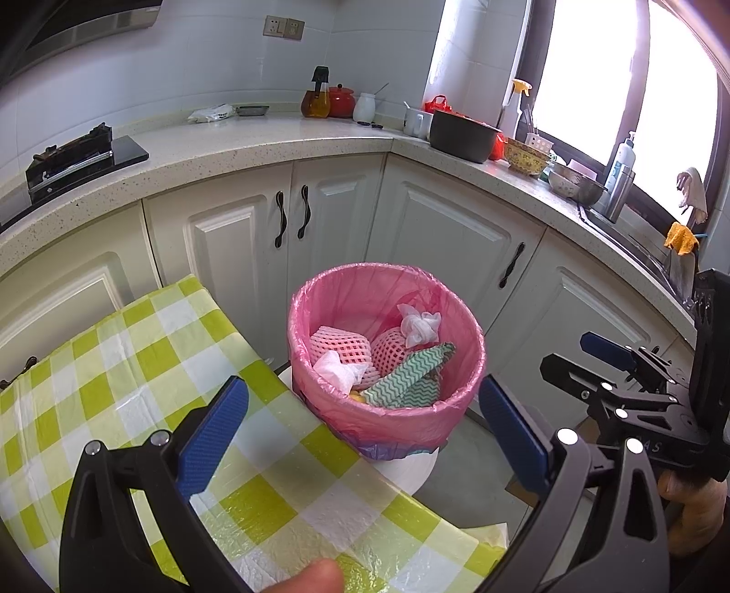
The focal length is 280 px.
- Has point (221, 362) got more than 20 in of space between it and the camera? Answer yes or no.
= No
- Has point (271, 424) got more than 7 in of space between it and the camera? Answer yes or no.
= Yes
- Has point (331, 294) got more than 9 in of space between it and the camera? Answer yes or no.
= Yes
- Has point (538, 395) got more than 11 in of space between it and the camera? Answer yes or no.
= Yes
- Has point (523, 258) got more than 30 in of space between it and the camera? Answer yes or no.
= No
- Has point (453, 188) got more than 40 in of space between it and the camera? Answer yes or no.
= No
